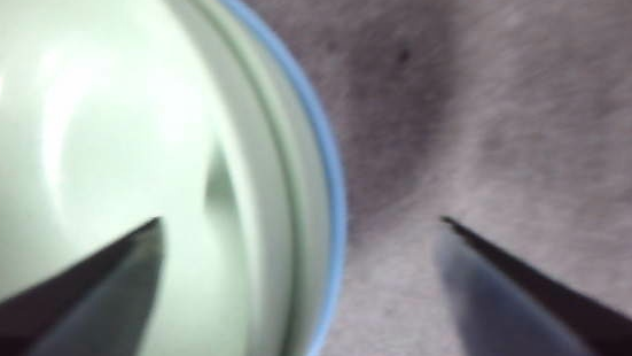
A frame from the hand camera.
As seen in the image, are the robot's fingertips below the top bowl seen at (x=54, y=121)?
yes
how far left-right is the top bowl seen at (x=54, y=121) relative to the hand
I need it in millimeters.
left by 81 mm
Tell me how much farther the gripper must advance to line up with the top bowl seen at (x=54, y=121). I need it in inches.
1.8 in
